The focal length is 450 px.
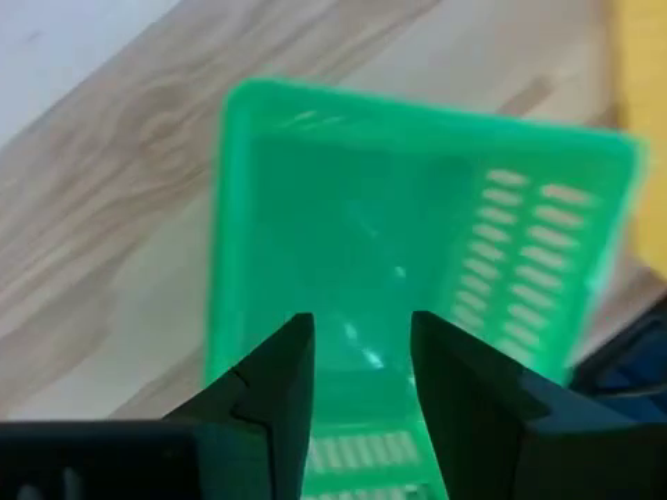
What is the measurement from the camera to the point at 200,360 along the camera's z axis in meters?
0.173

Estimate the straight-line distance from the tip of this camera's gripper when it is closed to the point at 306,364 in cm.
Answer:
2.9

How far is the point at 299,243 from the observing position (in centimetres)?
16.4

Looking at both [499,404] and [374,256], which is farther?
[374,256]

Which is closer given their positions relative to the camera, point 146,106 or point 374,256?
point 146,106

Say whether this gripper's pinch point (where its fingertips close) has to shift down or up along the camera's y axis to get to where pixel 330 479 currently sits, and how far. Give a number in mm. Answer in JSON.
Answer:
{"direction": "down", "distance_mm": 69}

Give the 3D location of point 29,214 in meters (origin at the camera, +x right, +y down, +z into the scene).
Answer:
(-0.096, -0.011, 0.138)

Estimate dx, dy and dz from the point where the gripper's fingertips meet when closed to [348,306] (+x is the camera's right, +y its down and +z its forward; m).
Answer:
(-0.001, 0.002, 0.071)

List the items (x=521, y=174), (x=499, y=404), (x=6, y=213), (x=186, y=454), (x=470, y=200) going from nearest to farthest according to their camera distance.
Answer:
1. (x=186, y=454)
2. (x=499, y=404)
3. (x=6, y=213)
4. (x=521, y=174)
5. (x=470, y=200)

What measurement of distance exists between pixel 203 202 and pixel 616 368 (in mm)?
222

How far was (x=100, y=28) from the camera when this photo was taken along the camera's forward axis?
12.7 centimetres

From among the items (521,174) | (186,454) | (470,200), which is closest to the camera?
(186,454)

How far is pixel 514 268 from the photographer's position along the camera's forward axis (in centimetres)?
16.7

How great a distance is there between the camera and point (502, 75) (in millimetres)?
167

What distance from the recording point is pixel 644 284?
0.221 meters

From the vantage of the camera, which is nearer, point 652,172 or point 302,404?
point 302,404

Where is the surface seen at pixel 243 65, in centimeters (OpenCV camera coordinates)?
(-2.8, -5.8, 14.1)

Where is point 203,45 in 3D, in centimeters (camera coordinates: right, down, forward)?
(-4.0, -6.2, 13.6)

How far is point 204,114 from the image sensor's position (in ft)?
0.468

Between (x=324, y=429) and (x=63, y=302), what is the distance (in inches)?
4.49

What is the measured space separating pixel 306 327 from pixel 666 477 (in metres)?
0.068

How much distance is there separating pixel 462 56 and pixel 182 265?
0.124m

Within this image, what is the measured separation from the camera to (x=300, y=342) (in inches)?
3.43

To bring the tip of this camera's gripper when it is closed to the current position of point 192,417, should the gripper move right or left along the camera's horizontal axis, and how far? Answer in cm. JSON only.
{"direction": "left", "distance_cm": 2.5}

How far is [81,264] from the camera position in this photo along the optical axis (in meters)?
0.148

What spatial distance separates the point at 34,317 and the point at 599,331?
0.810 ft
